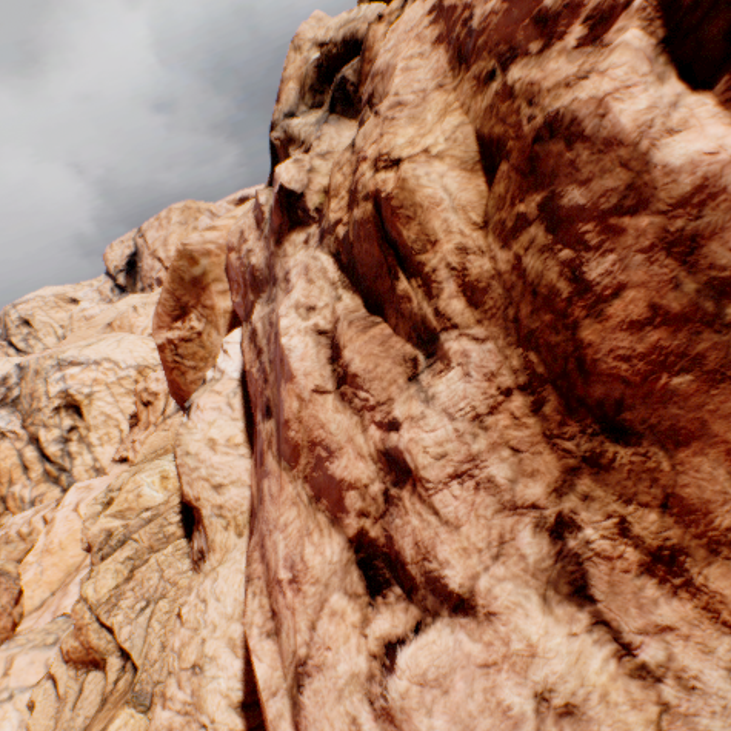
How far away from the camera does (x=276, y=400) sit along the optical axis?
177 inches

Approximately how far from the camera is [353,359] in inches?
137

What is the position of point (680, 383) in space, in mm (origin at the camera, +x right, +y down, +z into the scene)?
(1322, 77, 1935)

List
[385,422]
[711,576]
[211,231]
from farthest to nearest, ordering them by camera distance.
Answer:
[211,231], [385,422], [711,576]

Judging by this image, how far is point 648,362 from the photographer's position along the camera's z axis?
199 cm

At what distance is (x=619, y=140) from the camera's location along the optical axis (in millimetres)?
2027

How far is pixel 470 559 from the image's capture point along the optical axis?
2590 millimetres

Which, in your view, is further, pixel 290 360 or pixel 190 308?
pixel 190 308

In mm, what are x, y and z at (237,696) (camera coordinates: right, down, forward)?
(-1225, 3243, 4949)

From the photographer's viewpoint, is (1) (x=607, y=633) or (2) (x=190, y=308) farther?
(2) (x=190, y=308)

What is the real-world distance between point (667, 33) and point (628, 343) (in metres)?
1.37

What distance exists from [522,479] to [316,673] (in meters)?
1.88

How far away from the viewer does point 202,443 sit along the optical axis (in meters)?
6.27

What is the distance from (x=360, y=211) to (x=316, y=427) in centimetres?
164

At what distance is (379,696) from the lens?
2713 millimetres

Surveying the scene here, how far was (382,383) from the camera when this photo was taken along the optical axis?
3259mm

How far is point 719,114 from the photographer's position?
1.81 m

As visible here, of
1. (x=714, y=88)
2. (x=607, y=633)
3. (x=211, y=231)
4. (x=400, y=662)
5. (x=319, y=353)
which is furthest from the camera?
(x=211, y=231)

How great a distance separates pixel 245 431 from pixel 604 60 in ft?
17.7

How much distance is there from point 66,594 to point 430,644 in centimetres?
2919

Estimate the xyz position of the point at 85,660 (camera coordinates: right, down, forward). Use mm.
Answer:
(-3914, 4185, 7374)

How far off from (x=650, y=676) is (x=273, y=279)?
15.7 feet

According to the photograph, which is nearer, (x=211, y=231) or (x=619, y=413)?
(x=619, y=413)
